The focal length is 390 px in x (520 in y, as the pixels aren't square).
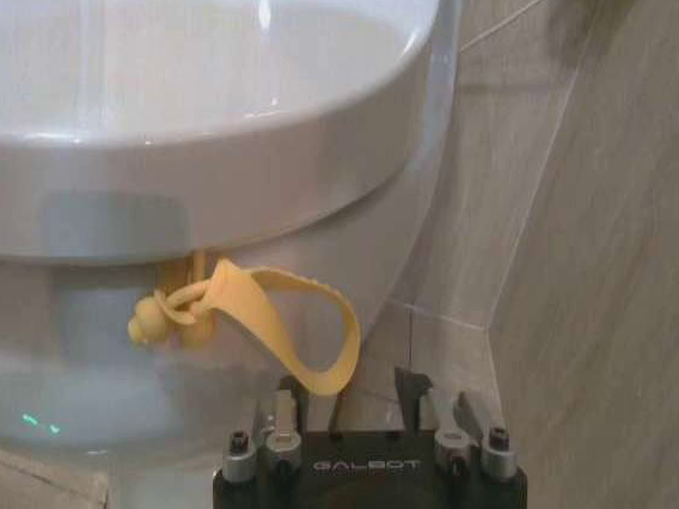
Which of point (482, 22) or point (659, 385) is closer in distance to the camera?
point (659, 385)

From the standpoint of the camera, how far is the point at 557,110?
0.734 metres

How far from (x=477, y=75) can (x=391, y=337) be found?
433 millimetres

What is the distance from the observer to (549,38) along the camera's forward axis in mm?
696

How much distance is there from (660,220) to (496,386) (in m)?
0.401

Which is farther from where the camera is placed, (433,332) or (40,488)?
(433,332)

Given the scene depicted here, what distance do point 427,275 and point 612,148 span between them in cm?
39.3

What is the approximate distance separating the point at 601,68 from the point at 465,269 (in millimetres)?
370

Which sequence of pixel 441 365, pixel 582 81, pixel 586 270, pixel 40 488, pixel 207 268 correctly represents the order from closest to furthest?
1. pixel 207 268
2. pixel 40 488
3. pixel 586 270
4. pixel 582 81
5. pixel 441 365

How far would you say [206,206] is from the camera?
0.157m

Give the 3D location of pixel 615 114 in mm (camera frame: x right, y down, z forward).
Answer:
(438, -167, 613)

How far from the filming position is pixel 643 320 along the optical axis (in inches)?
18.65

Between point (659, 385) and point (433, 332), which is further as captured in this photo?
point (433, 332)

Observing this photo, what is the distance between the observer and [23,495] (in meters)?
0.462

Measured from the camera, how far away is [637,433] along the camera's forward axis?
17.47 inches

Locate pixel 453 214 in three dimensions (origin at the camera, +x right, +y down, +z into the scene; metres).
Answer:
(0.246, -0.064, 0.834)

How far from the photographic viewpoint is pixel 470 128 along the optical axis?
2.553 ft

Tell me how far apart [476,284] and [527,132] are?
263 millimetres

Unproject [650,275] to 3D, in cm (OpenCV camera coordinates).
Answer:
(38.9, 2.0, 47.7)

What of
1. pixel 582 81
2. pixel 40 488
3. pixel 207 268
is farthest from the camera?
pixel 582 81

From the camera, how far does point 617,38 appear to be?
633 millimetres

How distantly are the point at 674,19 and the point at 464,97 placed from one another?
31.5 cm

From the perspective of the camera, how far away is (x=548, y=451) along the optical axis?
61.3cm
